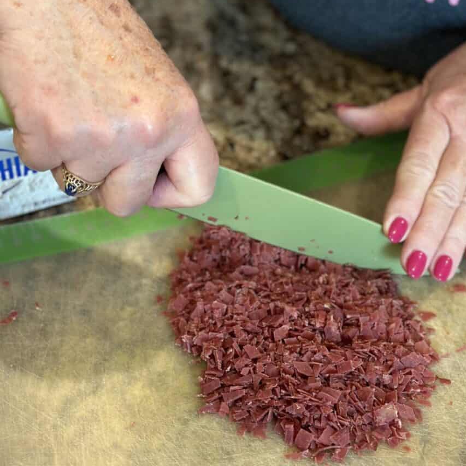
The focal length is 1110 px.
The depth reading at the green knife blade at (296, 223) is 65.3 cm.
